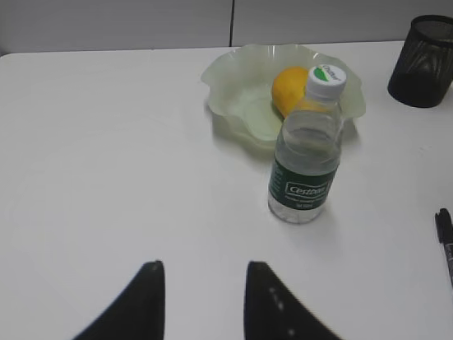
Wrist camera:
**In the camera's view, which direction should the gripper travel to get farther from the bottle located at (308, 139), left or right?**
Left

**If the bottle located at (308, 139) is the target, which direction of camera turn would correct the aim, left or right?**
Right

